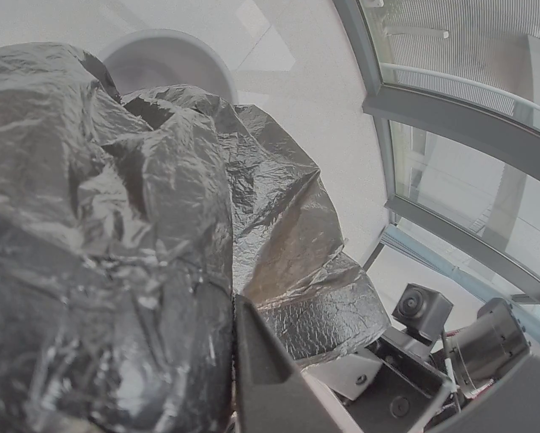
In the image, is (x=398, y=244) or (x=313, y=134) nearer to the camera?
(x=313, y=134)

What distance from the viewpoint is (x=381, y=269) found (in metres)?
3.179

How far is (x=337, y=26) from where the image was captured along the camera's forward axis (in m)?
0.642

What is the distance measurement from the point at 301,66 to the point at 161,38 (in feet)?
1.915

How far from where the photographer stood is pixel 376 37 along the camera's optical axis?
2.373ft

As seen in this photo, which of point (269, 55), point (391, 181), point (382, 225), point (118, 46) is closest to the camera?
point (118, 46)

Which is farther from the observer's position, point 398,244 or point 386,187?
point 398,244

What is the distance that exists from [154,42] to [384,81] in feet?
3.774

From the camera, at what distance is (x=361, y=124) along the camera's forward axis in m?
1.090

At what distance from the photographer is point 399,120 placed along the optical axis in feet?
3.134

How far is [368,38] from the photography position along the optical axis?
0.719 meters

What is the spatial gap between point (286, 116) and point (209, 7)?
0.415m

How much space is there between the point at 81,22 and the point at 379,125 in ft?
4.699

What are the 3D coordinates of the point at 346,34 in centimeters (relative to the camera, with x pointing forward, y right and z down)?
(69.7, 34.6, -69.8)

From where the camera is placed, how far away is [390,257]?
10.270 ft

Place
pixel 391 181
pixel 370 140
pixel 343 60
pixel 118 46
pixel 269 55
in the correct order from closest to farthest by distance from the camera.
pixel 118 46 → pixel 269 55 → pixel 343 60 → pixel 370 140 → pixel 391 181

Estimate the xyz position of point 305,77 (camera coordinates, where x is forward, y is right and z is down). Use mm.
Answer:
(669, 142, -466)

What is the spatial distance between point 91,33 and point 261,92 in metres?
0.465

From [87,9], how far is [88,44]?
72 millimetres

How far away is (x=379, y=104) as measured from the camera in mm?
969

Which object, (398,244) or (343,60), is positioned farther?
(398,244)

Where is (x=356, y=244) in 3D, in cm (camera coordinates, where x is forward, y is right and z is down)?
(225.5, 88.7, 29.6)

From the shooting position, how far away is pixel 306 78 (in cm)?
67.1
